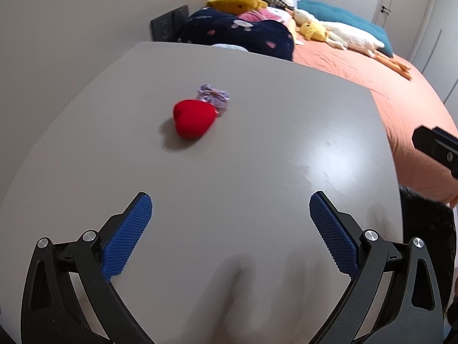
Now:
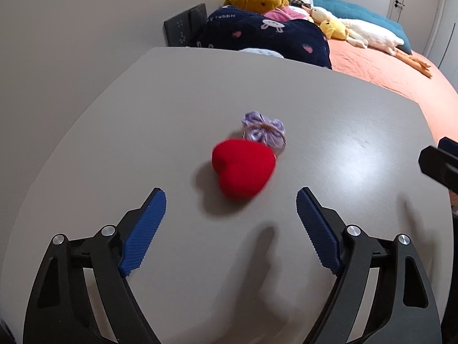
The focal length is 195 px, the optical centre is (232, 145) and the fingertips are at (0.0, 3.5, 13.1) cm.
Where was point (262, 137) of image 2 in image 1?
[210, 100]
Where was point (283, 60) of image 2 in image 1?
[248, 53]
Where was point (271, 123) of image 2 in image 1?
[218, 92]
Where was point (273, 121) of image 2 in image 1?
[221, 91]
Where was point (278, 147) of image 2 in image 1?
[221, 107]
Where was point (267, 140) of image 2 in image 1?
[213, 103]
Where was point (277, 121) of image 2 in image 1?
[224, 92]
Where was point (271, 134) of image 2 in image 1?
[217, 99]
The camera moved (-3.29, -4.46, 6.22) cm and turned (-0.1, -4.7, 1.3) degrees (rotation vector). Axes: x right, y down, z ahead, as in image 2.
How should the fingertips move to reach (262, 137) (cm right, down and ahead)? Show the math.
Same point in image 1: (210, 100)
Lens distortion: small
Corrected for the turn = (210, 100) rotated by (0.1, 4.7, -1.3) degrees = (225, 100)
Disparity in x = 225 - 262 = -37 px
Pixels from centre = 225 - 232 = -7 px
Depth = (focal length * move right - pixels from centre * move ahead) / disparity = (195 * (-3.29) - (-7) * 6.22) / (-37) = (-641.55 - (-43.54)) / (-37) = -598.01 / (-37) = 16.2 cm
Right of the camera = (x - centre x) * depth / focal length = (262 - 232) * 16.2 / 195 = 2.5 cm
Down from the camera = (y - centre y) * depth / focal length = (137 - 145) * 16.2 / 195 = -0.7 cm
Offset = (right, down, depth) - fingertips = (2.5, -0.7, 16.2) - (0.0, 3.5, 13.1) = (2.5, -4.2, 3.1) cm
Is that point where the fingertips would close? no
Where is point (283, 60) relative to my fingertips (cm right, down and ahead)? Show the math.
Same point in image 1: (248, 53)
Lens distortion: too large to triangulate
Depth by eye ~ 26.2 cm
Right of the camera ~ 7.7 cm
Down from the camera ~ -12.6 cm
Offset = (right, down, depth) - fingertips = (7.7, -12.6, 26.2) - (0.0, 3.5, 13.1) = (7.7, -16.1, 13.1) cm
Is that point where the fingertips would close? no
